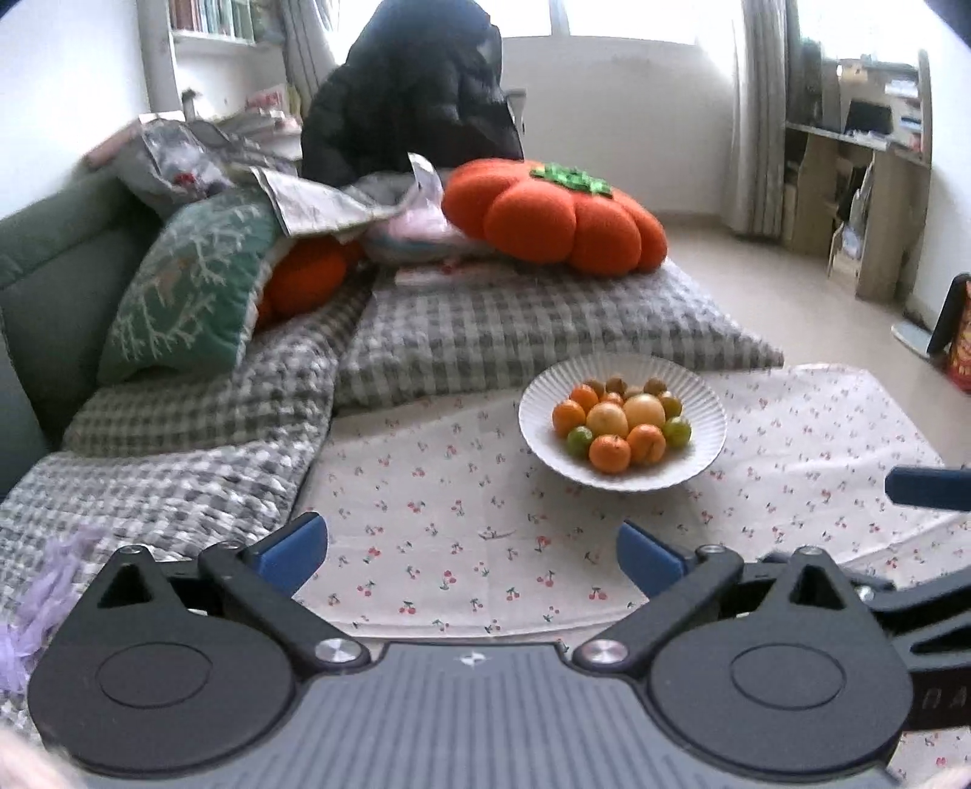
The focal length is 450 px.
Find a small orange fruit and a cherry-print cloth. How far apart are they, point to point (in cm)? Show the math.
Small orange fruit: pixel (608, 450), depth ≈ 38.6 cm
Cherry-print cloth: pixel (456, 535), depth ≈ 39.9 cm
Offset across the image ≈ 15.5 cm
Depth offset = 39.9 - 38.6 = 1.3 cm
Distance = sqrt(offset across the image^2 + depth offset^2) = sqrt(15.5^2 + 1.3^2) = 15.6 cm
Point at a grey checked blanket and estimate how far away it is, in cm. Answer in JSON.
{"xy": [473, 338], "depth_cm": 55.0}
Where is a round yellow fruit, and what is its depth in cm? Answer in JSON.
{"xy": [642, 409], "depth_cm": 42.2}
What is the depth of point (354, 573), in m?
0.377
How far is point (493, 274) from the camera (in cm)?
66.8
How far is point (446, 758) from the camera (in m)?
0.040
